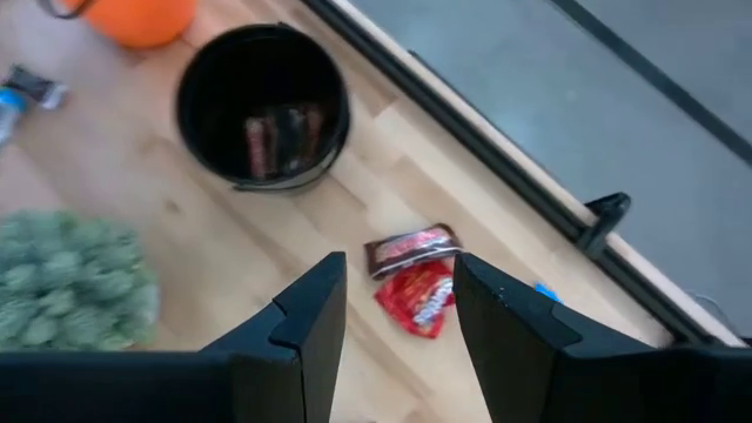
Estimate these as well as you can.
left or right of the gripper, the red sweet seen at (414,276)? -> Right.
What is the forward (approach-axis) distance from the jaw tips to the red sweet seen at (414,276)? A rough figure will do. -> 25 cm.
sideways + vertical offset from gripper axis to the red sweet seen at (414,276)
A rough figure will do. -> 3 cm right and 15 cm down.
